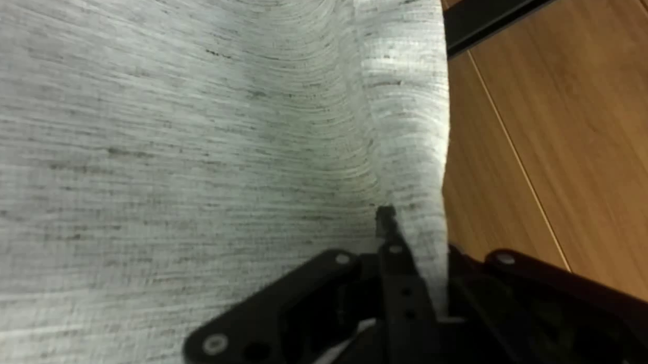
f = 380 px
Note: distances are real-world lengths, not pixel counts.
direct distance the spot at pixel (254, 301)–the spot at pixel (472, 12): 24 cm
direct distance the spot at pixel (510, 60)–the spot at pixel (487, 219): 43 cm
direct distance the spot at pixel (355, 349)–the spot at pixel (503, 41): 111 cm
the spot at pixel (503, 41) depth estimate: 101 cm
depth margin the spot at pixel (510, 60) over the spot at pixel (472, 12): 74 cm
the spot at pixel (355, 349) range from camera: 9 cm
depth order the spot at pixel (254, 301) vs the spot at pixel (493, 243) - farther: the spot at pixel (493, 243)
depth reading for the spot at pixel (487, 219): 105 cm
